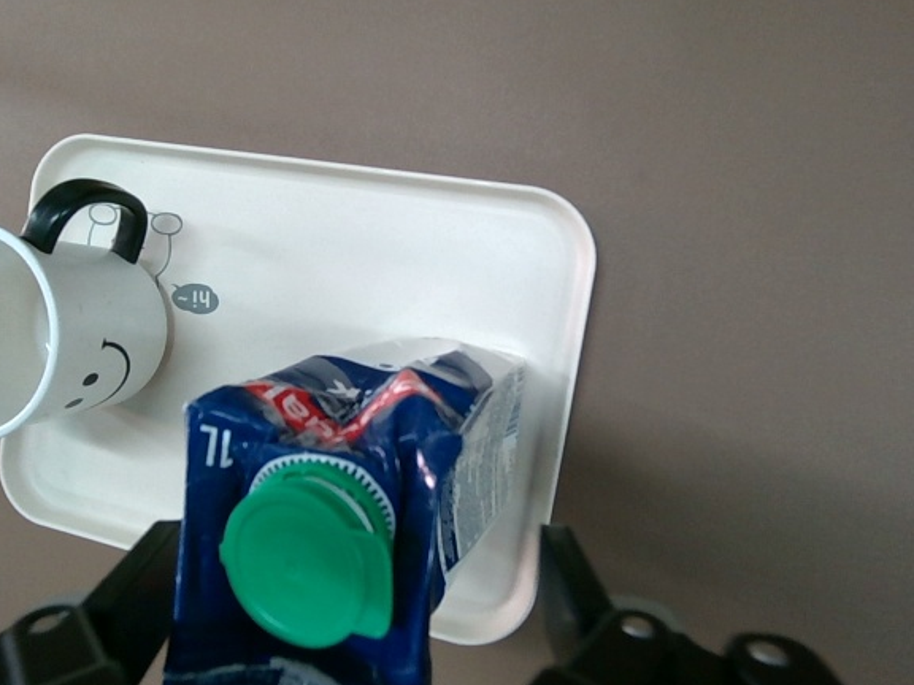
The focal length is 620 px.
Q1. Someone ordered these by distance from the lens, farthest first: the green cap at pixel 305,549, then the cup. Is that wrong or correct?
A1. wrong

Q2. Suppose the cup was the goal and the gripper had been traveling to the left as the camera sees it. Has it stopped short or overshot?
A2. stopped short

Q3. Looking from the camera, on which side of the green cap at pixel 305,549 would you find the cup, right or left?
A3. left

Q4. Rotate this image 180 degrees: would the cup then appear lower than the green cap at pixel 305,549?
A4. yes

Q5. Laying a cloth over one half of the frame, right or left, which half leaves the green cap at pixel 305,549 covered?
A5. left

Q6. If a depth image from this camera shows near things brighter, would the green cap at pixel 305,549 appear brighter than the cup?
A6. yes

